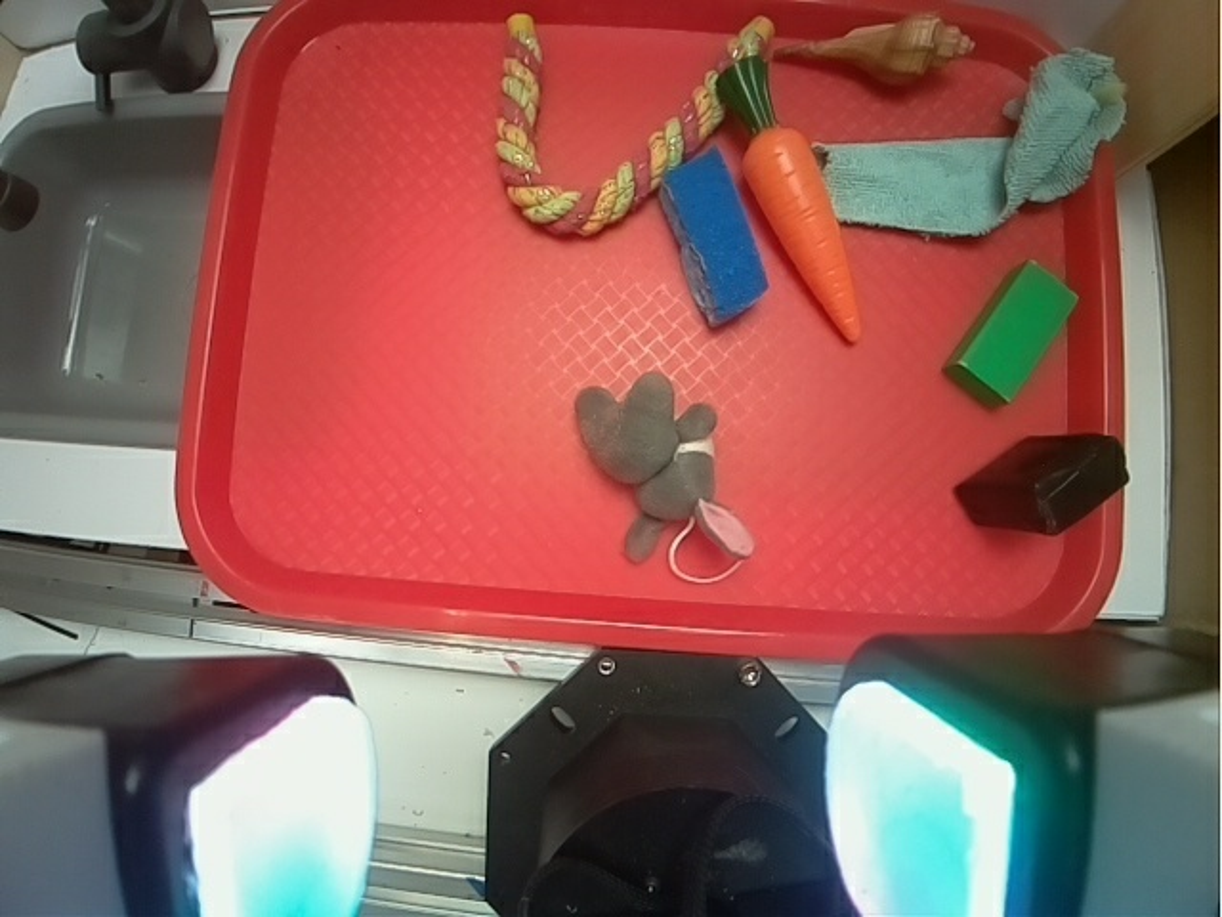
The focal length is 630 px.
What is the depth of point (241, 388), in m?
0.29
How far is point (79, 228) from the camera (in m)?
0.30
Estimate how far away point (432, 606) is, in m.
0.27
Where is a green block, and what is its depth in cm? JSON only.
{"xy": [1011, 333], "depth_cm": 26.1}
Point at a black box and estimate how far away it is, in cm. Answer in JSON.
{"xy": [1043, 486], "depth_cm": 22.5}
